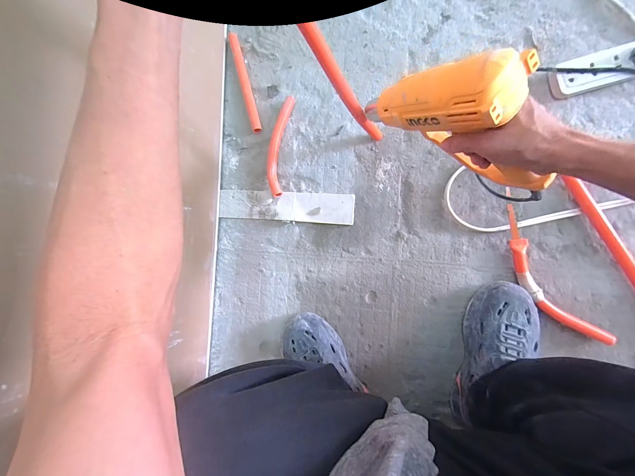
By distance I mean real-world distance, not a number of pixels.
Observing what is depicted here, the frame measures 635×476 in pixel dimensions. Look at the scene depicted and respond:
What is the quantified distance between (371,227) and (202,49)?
493 millimetres

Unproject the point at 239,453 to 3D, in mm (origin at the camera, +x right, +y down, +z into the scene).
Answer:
(-50, 139, 174)

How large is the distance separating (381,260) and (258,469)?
16.86 inches

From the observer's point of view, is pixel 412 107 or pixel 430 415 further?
pixel 430 415

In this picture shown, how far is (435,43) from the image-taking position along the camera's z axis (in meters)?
0.549

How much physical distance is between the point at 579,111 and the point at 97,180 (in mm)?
751

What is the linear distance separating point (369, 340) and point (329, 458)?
374mm

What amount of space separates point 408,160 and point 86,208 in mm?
523

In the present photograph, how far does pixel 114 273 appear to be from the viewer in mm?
172

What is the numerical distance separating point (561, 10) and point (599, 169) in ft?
1.652

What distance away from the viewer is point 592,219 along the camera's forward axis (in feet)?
1.601

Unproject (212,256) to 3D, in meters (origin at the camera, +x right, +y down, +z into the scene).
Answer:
(-0.232, 0.042, 0.591)

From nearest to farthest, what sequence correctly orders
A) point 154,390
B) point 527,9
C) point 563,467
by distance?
point 154,390
point 563,467
point 527,9

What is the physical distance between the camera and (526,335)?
1.530 feet

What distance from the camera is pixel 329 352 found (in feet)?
1.700

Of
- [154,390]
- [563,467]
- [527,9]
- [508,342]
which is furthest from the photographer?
[527,9]

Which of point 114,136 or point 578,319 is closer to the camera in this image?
point 114,136

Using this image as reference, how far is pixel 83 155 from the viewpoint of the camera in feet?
0.550

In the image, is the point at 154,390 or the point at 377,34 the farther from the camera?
the point at 377,34

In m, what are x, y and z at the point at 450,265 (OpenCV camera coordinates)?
(0.264, 0.054, 0.532)

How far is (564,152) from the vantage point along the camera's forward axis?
26.8cm

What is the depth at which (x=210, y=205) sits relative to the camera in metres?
0.574

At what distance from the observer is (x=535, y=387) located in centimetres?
35.0
